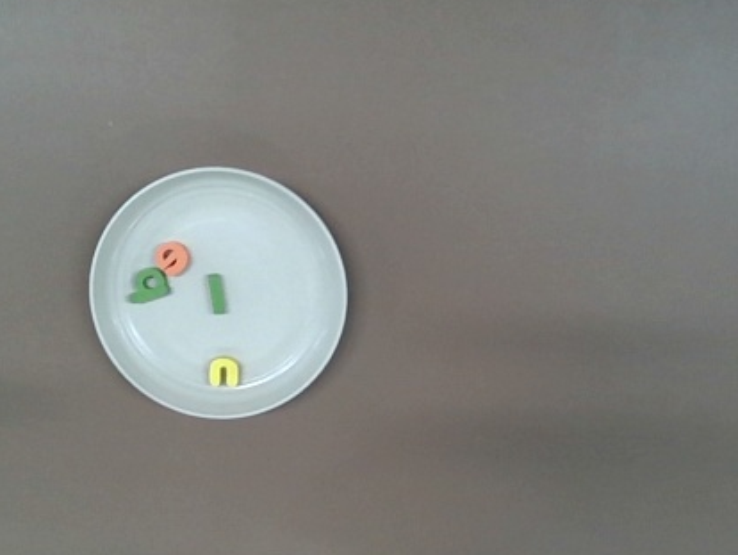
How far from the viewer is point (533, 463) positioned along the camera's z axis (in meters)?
0.595

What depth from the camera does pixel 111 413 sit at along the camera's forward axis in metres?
0.564

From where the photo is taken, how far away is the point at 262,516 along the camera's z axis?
588 millimetres

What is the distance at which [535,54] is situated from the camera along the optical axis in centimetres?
53.9

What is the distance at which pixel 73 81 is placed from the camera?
1.699ft

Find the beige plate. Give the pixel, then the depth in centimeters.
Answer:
(273, 257), 54.5 centimeters

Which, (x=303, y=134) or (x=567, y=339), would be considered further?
(x=567, y=339)

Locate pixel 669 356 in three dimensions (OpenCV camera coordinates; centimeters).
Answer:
(24.8, 6.6, 58.8)

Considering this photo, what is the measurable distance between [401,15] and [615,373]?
33.4 centimetres

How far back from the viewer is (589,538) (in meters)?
0.612

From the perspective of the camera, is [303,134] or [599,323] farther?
[599,323]

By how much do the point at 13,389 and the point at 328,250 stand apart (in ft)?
0.958

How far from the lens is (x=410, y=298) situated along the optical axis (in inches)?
22.18

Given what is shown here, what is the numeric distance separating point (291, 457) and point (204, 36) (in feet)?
1.128

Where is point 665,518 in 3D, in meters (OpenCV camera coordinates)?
(0.262, 0.213, 0.614)

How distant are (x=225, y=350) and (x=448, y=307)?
0.185m

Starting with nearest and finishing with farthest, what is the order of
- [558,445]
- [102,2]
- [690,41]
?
[102,2] → [690,41] → [558,445]

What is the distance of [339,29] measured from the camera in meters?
0.526
